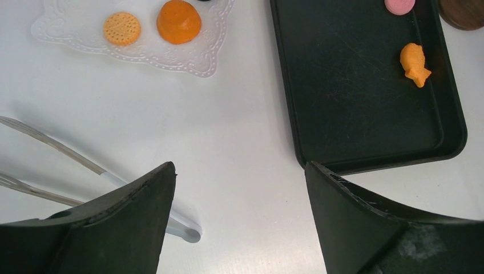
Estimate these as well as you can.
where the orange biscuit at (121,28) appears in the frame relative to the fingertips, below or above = above
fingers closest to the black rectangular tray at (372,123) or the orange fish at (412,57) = the black rectangular tray
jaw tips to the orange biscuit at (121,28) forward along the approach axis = 24.5 cm
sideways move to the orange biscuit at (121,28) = left by 16.3 cm
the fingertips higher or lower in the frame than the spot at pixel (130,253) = higher
